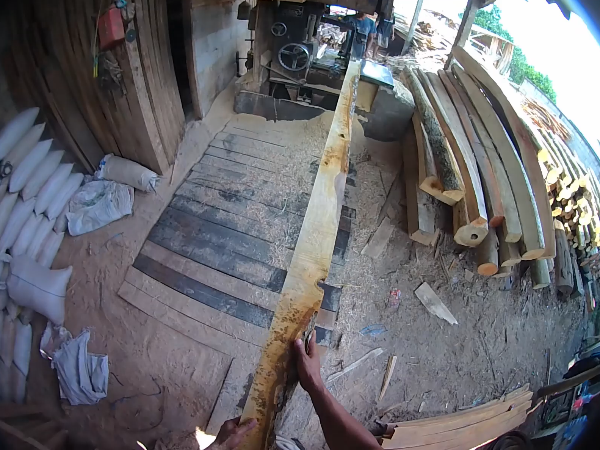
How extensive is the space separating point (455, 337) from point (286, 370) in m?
1.500

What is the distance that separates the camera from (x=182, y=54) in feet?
4.843

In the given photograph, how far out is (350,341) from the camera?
1.358 meters

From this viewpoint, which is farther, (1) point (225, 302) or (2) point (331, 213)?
(1) point (225, 302)

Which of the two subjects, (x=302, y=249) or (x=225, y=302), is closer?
(x=302, y=249)

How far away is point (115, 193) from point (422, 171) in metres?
2.415

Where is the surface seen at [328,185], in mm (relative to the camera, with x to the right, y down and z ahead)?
(111, -157, 911)

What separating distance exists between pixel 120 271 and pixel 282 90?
7.822 ft

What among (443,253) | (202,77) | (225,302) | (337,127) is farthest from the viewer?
(202,77)

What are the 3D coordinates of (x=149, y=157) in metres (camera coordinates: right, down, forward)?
(-1.224, -0.559, 1.562)

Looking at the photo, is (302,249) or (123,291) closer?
(302,249)

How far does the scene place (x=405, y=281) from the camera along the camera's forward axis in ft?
5.252

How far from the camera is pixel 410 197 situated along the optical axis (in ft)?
5.846

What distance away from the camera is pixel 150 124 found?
1.364 metres

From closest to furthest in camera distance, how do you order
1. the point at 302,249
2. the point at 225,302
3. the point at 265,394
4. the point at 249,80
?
the point at 265,394, the point at 302,249, the point at 225,302, the point at 249,80

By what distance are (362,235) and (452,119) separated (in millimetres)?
1712

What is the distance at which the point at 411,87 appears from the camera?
2.336 meters

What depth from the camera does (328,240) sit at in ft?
2.505

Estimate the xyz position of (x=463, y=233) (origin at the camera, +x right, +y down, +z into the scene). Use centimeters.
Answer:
(113.8, 5.7, 133.1)

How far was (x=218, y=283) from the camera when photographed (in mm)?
1419

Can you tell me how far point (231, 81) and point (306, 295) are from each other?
3007mm

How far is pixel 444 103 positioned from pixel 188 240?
3.089 metres

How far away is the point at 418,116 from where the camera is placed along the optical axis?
1.829 meters
